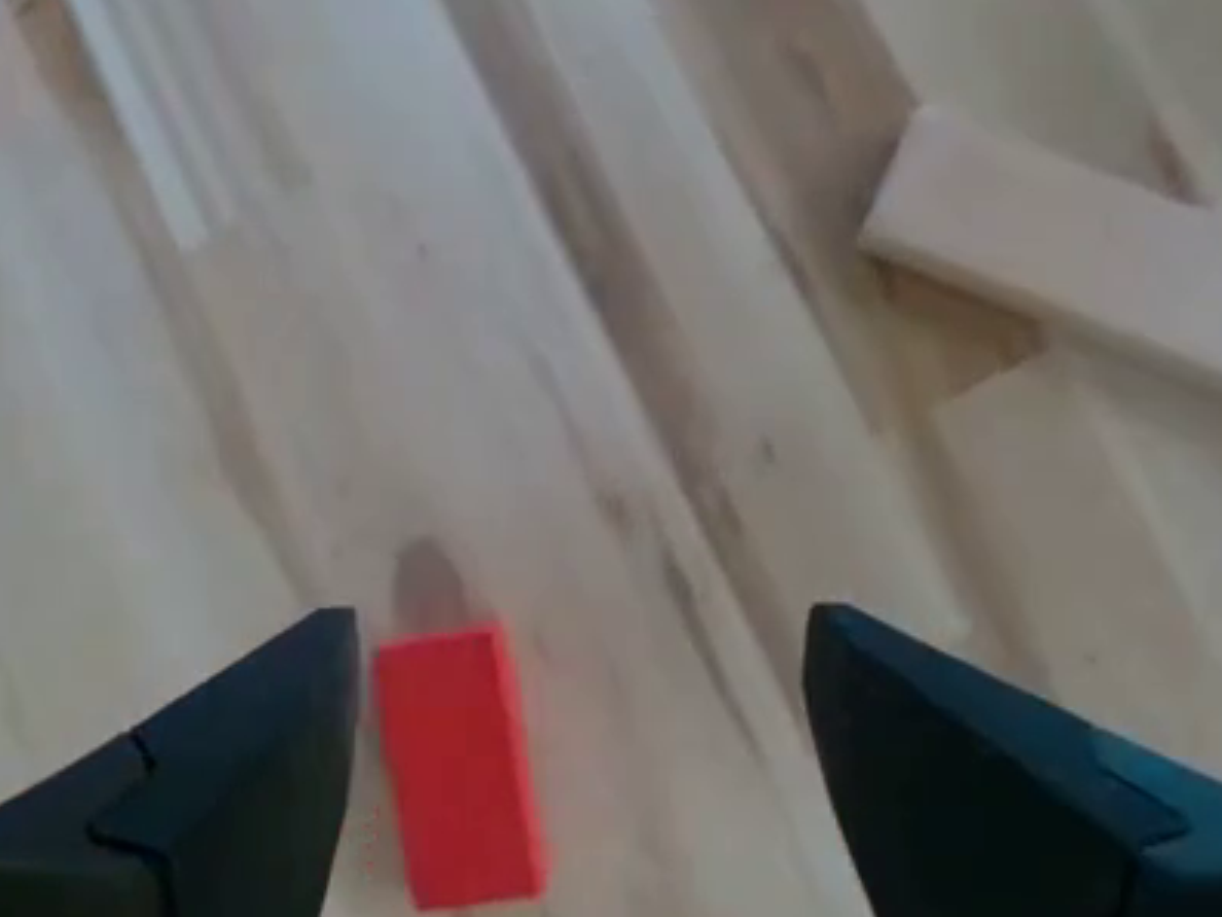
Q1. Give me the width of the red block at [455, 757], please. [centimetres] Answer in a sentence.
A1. The real width of the red block at [455, 757] is roughly 3.2 cm.

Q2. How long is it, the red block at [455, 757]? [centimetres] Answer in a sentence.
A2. The estimate for the length of the red block at [455, 757] is 6.0 cm.

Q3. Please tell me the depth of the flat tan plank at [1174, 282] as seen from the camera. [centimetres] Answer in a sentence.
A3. Seen from the camera, the flat tan plank at [1174, 282] lies at a depth of 21.0 cm.

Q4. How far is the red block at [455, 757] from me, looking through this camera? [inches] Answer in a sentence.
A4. Measured from the camera, the red block at [455, 757] is 8.9 in away.

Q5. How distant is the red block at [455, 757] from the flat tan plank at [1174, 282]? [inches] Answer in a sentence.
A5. The real-world distance between the flat tan plank at [1174, 282] and the red block at [455, 757] is approximately 7.3 in.

